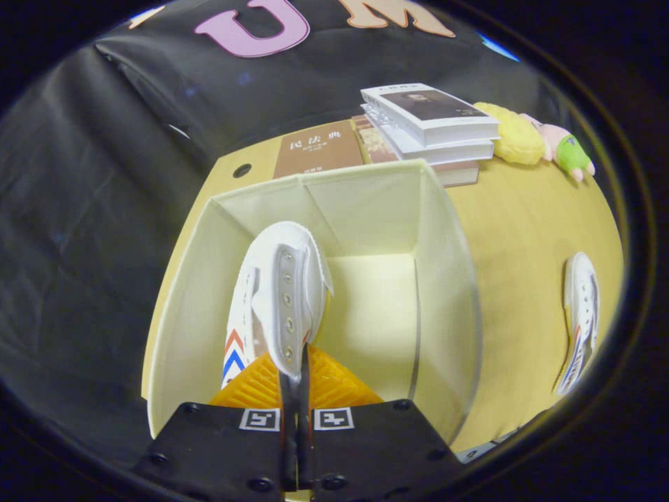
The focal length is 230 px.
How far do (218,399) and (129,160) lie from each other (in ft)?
2.649

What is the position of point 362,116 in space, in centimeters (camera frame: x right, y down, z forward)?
(7.9, -35.7, 44.5)

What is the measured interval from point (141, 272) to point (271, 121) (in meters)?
0.711

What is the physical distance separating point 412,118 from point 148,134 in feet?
2.525

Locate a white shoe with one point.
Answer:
[281,296]

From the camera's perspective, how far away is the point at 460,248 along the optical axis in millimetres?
114

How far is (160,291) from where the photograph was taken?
37.5 centimetres

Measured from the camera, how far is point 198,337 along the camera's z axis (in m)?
0.154

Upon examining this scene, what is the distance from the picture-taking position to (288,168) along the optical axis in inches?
15.92

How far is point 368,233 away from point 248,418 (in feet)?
0.684

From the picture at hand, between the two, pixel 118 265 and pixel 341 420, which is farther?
pixel 118 265

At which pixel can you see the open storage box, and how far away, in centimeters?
(448, 279), 14.2 centimeters

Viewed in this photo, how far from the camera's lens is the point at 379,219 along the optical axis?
208 millimetres

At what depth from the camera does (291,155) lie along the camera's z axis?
0.426m

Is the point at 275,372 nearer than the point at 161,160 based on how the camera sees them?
Yes

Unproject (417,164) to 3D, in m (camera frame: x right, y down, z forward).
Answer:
(0.061, -0.070, 0.144)

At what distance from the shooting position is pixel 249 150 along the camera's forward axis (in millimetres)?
587

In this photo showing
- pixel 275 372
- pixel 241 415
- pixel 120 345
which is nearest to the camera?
pixel 241 415

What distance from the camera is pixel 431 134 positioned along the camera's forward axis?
0.267 metres
